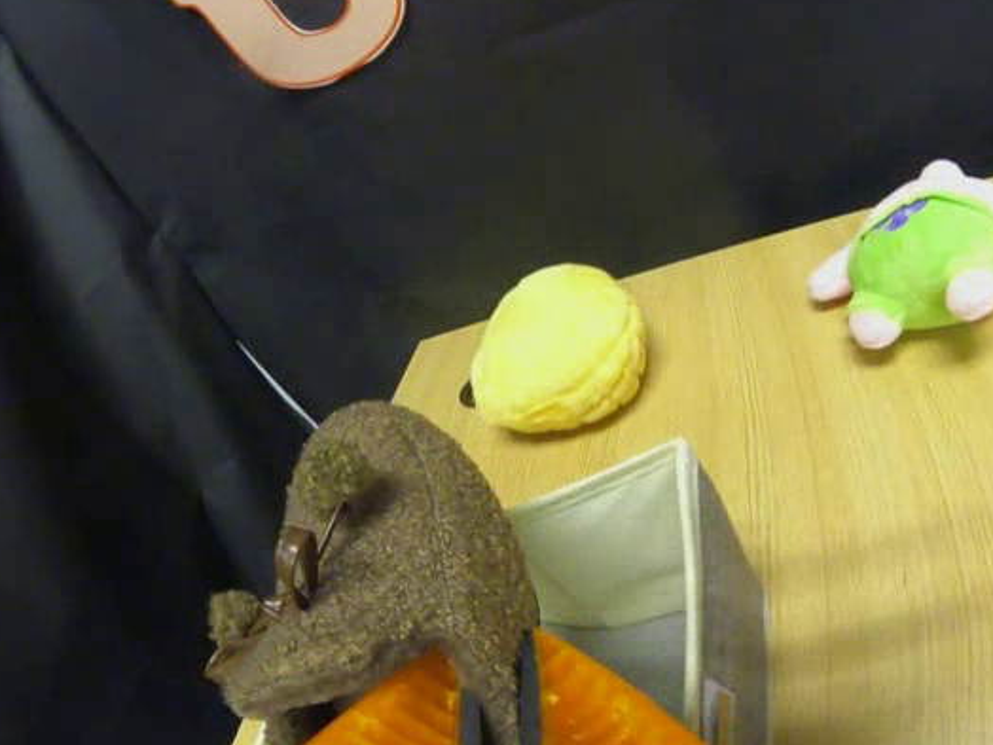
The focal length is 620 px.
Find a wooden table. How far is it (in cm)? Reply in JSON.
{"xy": [978, 562], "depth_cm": 26.2}
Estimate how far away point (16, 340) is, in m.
0.647
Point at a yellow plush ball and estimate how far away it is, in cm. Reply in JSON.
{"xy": [561, 347], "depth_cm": 49.2}
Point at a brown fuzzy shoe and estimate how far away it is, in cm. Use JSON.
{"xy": [391, 562], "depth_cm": 13.9}
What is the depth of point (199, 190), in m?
0.829
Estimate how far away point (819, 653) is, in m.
0.283
